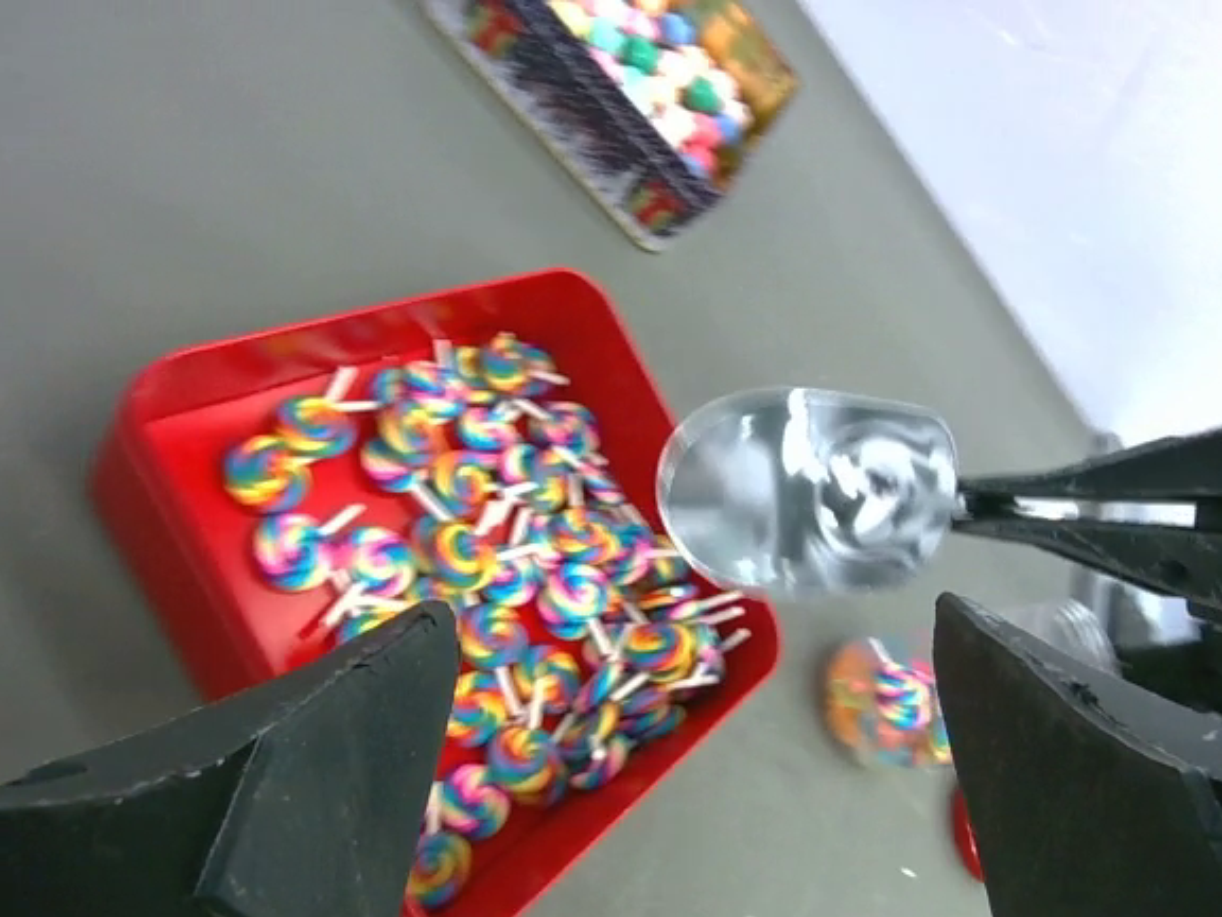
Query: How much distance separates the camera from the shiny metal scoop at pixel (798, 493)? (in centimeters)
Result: The depth is 23.6 cm.
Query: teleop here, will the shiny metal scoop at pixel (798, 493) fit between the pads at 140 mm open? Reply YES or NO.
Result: YES
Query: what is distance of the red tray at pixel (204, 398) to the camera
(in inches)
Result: Looks like 10.5 in.
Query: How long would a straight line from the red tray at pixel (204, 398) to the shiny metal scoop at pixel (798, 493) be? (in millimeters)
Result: The distance is about 193 mm.
